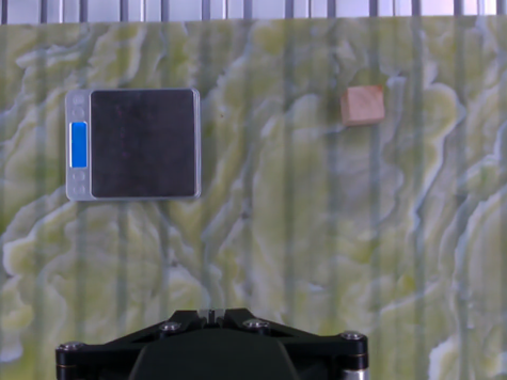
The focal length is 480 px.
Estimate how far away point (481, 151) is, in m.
0.46
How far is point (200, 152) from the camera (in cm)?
45.7
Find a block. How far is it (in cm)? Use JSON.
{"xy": [362, 101], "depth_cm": 43.2}
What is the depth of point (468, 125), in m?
0.46
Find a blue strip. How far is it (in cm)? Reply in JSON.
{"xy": [79, 127], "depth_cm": 45.9}
